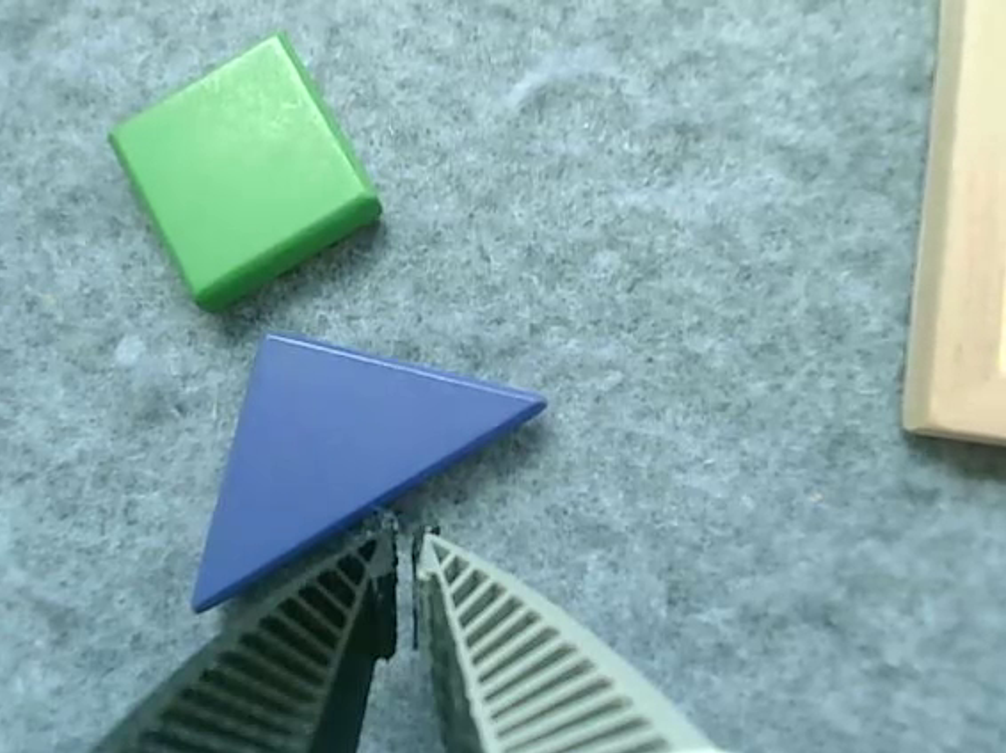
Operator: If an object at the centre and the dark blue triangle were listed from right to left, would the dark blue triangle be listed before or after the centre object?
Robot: after
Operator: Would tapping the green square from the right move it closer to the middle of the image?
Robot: no
